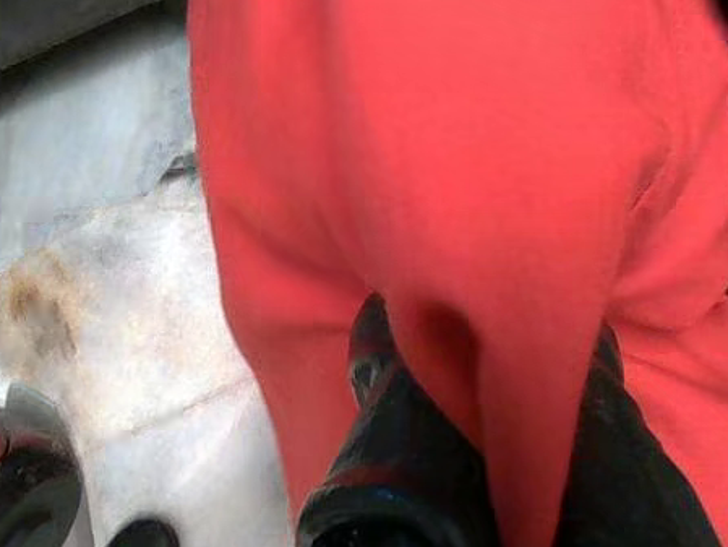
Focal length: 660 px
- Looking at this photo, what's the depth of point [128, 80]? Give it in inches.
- 33.9 in
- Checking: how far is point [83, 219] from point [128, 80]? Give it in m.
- 0.212 m
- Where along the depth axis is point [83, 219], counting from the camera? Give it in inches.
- 30.5 in
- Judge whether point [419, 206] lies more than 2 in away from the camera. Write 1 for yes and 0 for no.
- 1
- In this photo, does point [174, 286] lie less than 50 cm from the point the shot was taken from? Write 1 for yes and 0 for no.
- 0
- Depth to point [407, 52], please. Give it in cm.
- 6.9 cm
